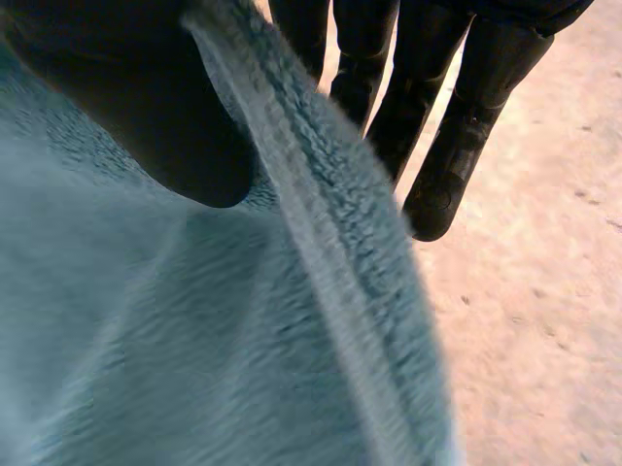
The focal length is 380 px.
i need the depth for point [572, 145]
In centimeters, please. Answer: 65.2 centimeters
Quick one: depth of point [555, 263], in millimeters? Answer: 590 millimeters
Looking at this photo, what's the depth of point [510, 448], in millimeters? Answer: 514 millimeters
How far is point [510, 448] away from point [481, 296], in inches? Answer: 8.1 inches
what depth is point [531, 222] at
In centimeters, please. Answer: 61.6 centimeters
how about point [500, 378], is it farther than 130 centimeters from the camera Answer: no
